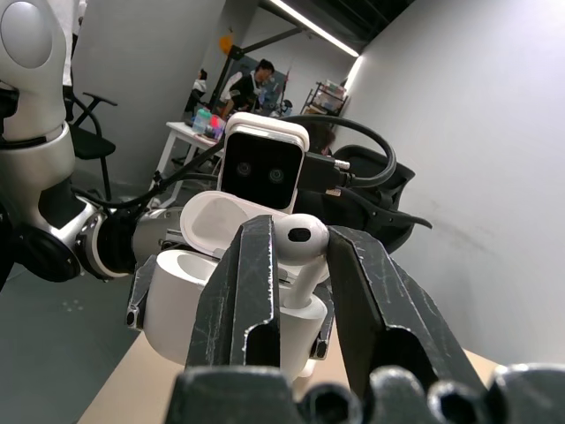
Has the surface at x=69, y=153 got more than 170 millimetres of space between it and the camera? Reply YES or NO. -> YES.
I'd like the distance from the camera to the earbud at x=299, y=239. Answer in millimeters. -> Roughly 98 millimetres.
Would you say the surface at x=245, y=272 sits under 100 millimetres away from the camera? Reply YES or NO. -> YES.
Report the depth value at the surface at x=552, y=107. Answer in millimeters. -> About 1029 millimetres.
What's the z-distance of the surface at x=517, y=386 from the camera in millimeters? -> 46 millimetres.
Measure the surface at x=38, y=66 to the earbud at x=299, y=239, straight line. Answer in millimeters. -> That's roughly 232 millimetres.
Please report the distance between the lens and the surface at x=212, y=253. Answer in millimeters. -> It's 161 millimetres away.
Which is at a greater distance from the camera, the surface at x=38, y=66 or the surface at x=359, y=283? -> The surface at x=38, y=66 is deeper.
